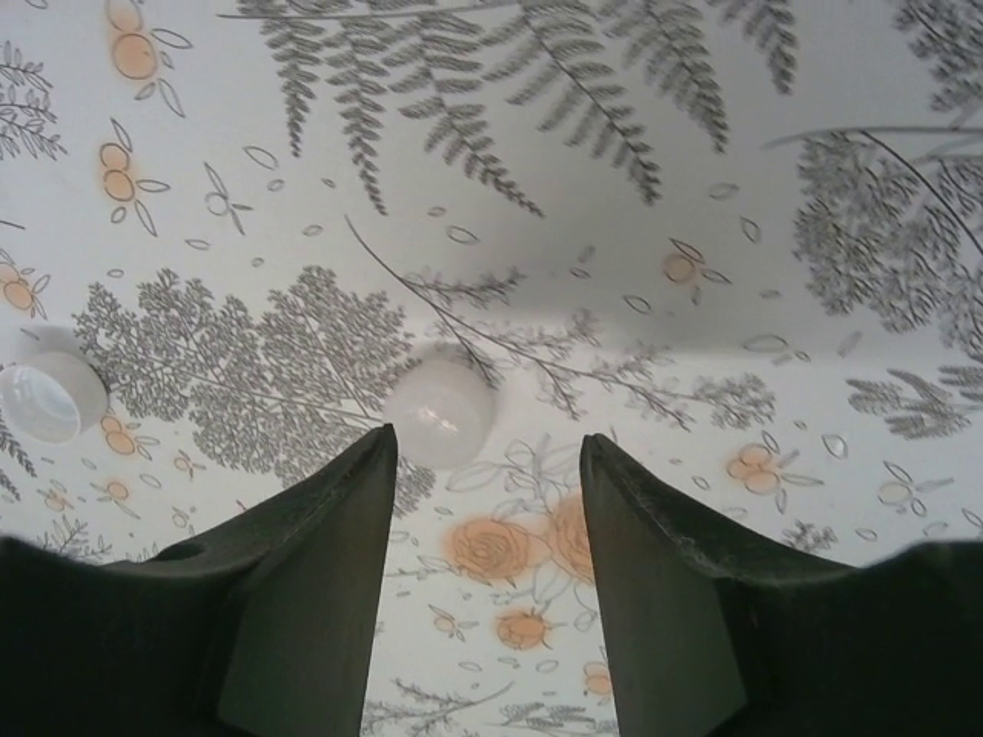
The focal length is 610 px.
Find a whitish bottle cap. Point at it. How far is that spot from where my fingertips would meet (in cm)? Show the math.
Where the fingertips would meet: pixel (487, 444), depth ≈ 14.9 cm
Whitish bottle cap: pixel (441, 403), depth ≈ 18.9 cm
Forward = object depth − fingertip depth = 18.9 − 14.9 = 4.0 cm
Right of the fingertips ≈ -1.5 cm
Down from the fingertips ≈ -0.8 cm
Straight-line distance = √(forward² + right² + down²) = √(4.0² + (-1.5)² + (-0.8)²) = 4.3 cm
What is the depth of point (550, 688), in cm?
23.6
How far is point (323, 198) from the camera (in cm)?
16.8
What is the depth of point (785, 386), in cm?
16.7
